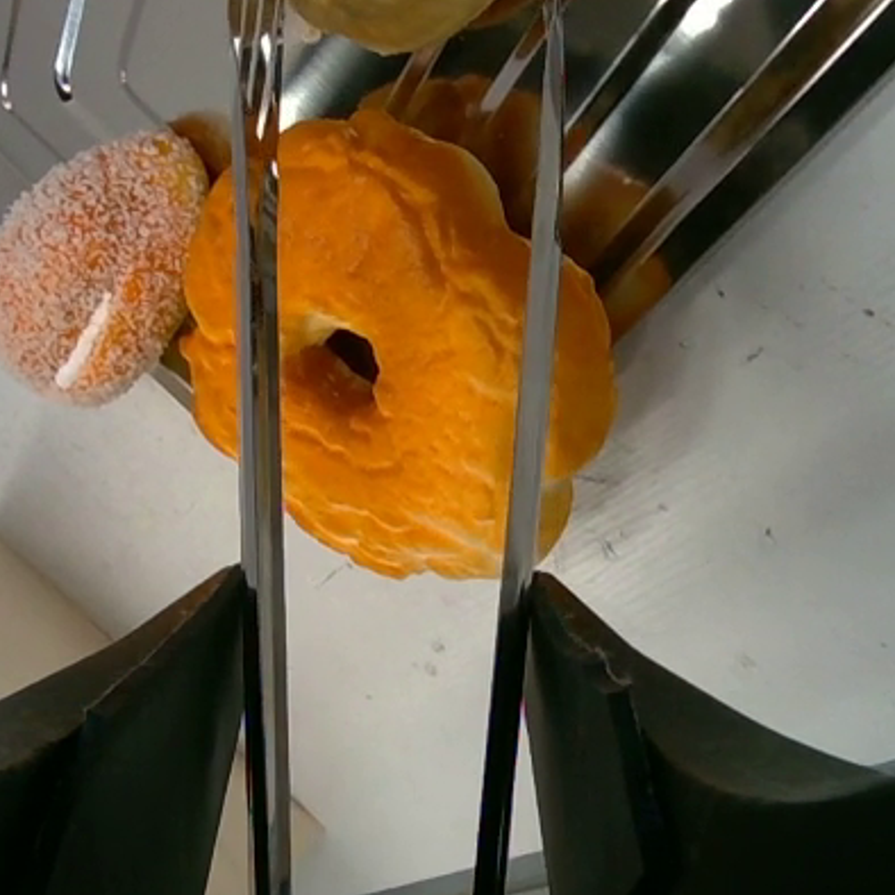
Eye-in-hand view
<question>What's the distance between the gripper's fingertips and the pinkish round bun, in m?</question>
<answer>approx. 0.173m</answer>
